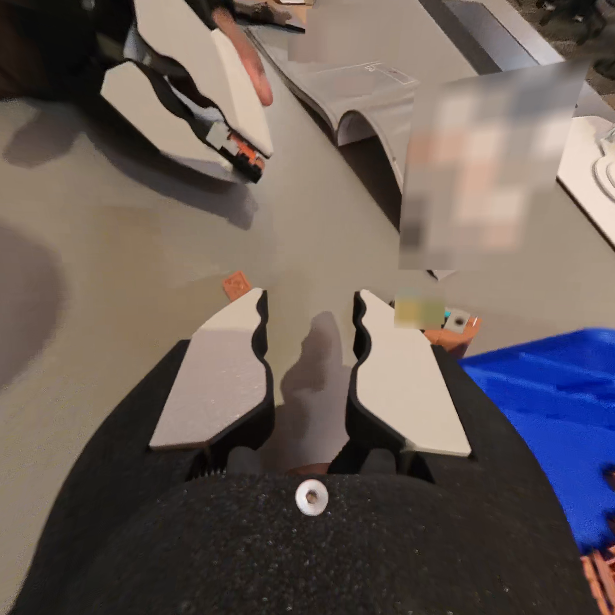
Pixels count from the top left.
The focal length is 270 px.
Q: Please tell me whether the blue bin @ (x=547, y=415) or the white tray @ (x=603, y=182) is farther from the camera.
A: The white tray lies farther out.
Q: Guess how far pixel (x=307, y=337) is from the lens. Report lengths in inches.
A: 7.2 in, roughly.
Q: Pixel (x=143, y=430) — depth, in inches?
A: I'd estimate 2.6 in.
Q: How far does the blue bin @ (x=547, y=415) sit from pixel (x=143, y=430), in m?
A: Somewhere around 0.234 m.
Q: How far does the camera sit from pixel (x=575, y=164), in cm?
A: 30.3 cm or so.
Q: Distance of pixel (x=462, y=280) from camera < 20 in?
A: Yes.
